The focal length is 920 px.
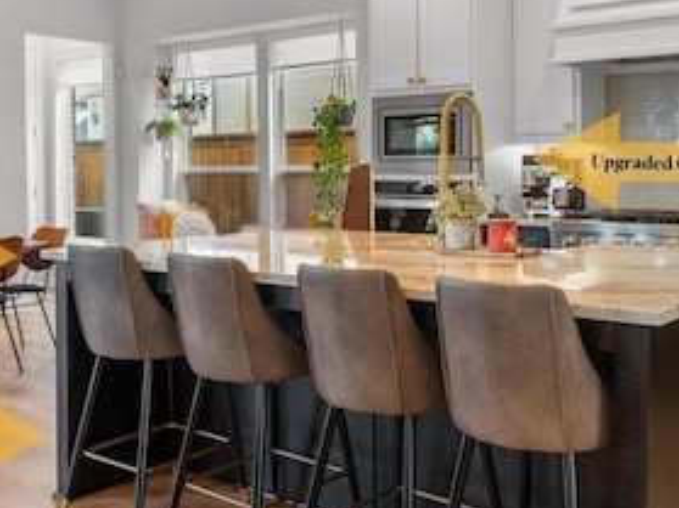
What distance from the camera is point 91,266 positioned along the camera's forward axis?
3.08m

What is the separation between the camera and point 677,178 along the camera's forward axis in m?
4.77

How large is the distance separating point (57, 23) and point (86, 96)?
4.20ft

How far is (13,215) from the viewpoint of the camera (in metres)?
7.68

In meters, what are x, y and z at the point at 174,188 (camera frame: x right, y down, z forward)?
(-1.40, -0.59, 8.19)

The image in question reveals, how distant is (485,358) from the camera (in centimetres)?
201

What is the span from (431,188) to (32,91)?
548 centimetres

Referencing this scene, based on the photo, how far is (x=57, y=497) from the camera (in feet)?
11.4

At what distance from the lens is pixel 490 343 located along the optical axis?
1.99 m

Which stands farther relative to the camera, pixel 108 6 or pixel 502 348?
pixel 108 6

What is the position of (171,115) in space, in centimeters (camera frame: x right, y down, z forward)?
(-142, -121, 812)

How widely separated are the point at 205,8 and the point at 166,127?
1.10m

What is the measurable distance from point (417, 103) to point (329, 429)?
9.72 ft

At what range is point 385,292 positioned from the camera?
2.21 meters

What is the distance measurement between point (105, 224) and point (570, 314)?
7010 mm

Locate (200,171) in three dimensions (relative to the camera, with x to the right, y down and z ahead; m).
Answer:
(-1.15, -0.72, 7.98)

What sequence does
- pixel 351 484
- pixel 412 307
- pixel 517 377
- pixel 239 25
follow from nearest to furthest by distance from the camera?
pixel 517 377 < pixel 412 307 < pixel 351 484 < pixel 239 25

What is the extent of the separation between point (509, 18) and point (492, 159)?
0.81m

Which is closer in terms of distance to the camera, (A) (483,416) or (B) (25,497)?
(A) (483,416)

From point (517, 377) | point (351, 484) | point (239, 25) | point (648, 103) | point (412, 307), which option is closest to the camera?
point (517, 377)

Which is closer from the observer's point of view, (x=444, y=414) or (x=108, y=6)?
(x=444, y=414)

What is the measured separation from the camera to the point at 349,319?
2.29 metres

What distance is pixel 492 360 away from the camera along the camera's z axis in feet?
6.54
